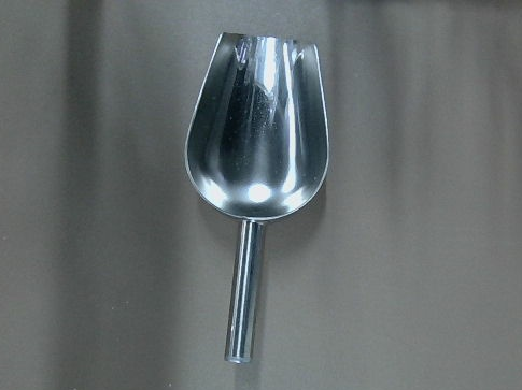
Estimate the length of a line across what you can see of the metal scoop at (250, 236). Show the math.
Actual size ≈ 23.3 cm
Endpoints: (240, 363), (266, 37)
Apparent size = √((266 − 240)² + (363 − 37)²) = 327 px
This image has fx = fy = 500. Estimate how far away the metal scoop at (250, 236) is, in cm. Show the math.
Distance from the camera = focal length × actual size ÷ apparent size = 500 × 23.3 ÷ 327 = 35.6 cm
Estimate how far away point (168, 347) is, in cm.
37.5
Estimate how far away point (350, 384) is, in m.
0.383
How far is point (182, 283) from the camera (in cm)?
37.5
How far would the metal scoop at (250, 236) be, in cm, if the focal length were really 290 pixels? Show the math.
Distance from the camera = focal length × actual size ÷ apparent size = 290 × 23.3 ÷ 327 = 20.7 cm
